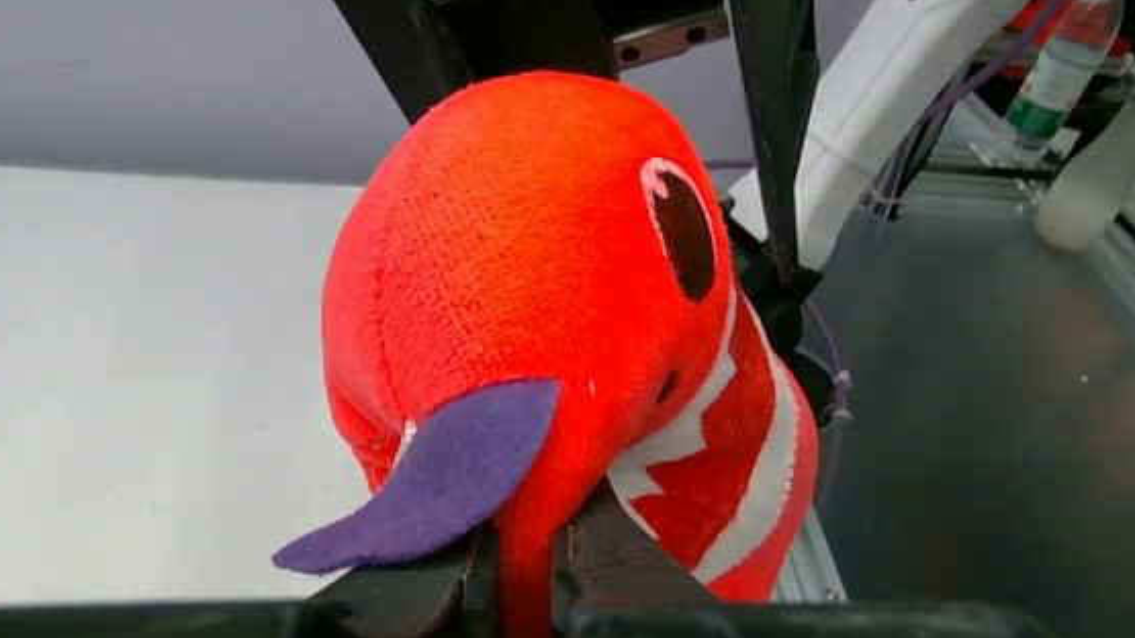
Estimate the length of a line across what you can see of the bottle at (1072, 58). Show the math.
True size: about 6.5 cm
Edge pixels: (1046, 44), (1094, 70)
Size in the image = sqrt((1094 - 1046)^2 + (70 - 44)^2) = 55 px
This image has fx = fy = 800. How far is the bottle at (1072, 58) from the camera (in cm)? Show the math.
Depth = focal length * true size / size in the image = 800 * 6.5 / 55 = 94.5 cm
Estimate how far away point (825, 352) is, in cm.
67.7
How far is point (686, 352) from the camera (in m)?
0.126
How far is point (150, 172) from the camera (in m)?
0.754
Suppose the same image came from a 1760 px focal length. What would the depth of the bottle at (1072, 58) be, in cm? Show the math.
Depth = focal length * true size / size in the image = 1760 * 6.5 / 55 = 208.0 cm
